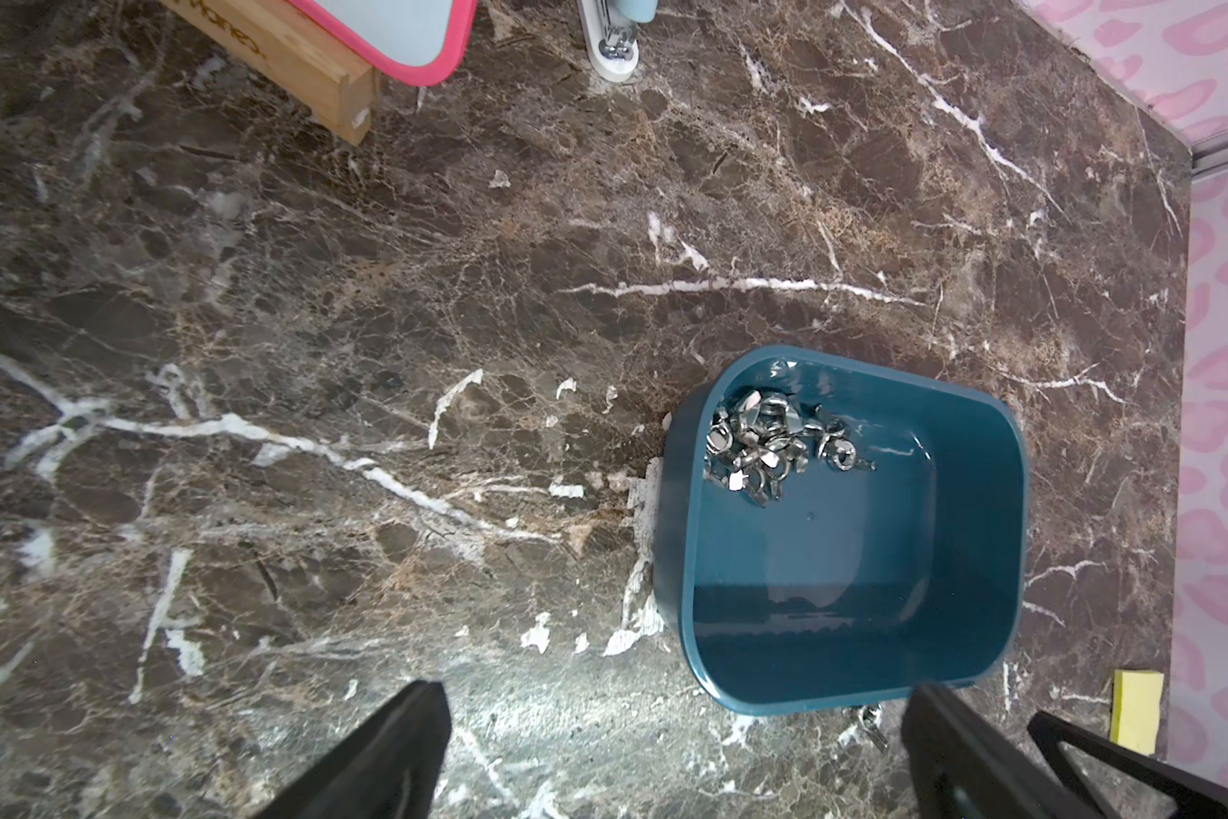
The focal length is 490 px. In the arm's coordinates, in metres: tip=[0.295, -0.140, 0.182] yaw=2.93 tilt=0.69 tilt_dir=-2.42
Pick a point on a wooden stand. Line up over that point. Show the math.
Wooden stand: at (264, 31)
Spot straight below the gripper: (527, 563)
Gap right in the image ≈ -0.097 m
Gap up in the image ≈ 0.177 m
Image right, in the arm's axes = (cos(yaw), sin(yaw)) = (cos(2.93), sin(2.93)) = (-0.978, 0.210)
Image up, in the arm's axes = (-sin(yaw), cos(yaw)) = (-0.210, -0.978)
Move = gap right × image right + gap up × image up = -0.097 × (-0.978, 0.210) + 0.177 × (-0.210, -0.978) = (0.058, -0.193) m
Target = tip + move = (0.295, -0.140) + (0.058, -0.193) = (0.353, -0.333) m
Distance to move = √(0.058² + (-0.193)²) = 0.202 m
Lined up already (within 0.02 m)? 0.202 ≥ 0.02, so no
